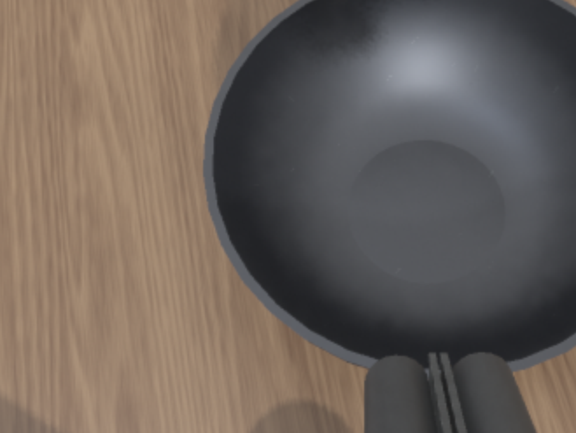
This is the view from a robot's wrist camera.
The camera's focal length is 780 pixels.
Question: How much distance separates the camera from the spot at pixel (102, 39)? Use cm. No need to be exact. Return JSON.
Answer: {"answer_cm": 34}

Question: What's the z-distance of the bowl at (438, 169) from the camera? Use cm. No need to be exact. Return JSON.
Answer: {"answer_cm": 30}

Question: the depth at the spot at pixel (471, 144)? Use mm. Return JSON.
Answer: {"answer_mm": 298}

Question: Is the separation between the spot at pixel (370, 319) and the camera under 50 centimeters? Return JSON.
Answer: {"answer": true}

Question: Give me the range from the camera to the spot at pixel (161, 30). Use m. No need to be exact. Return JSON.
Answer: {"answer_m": 0.34}

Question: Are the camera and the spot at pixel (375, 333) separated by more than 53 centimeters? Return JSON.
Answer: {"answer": false}

